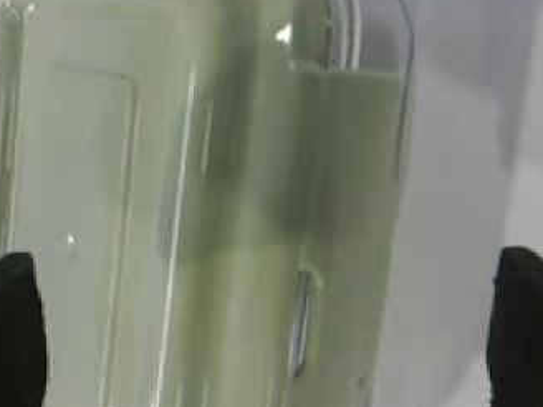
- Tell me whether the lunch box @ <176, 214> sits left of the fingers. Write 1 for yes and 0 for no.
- 1
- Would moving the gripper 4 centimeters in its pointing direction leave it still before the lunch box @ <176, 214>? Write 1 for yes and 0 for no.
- 0
